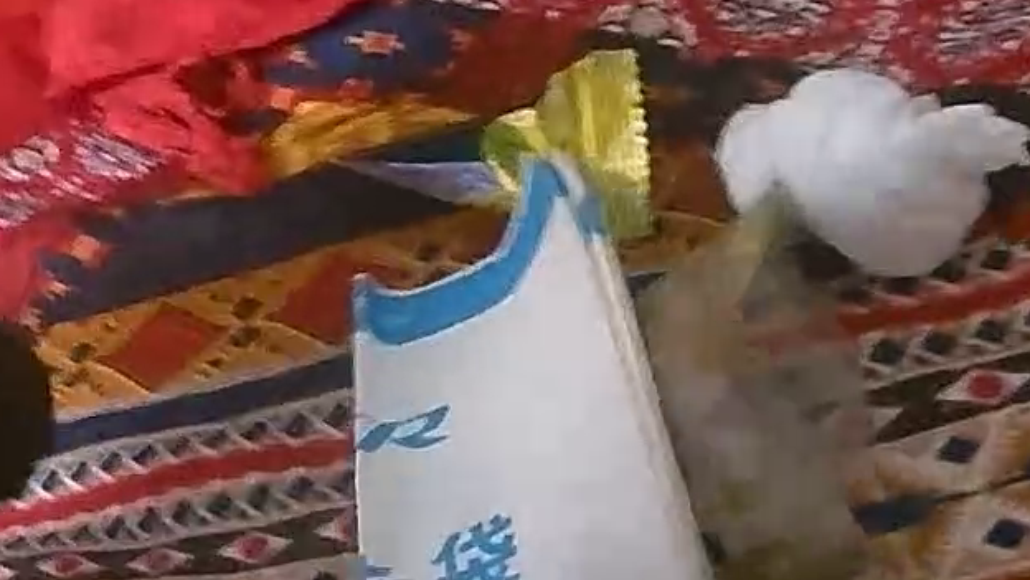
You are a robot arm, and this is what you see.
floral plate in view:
False.
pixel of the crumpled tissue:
[857, 174]
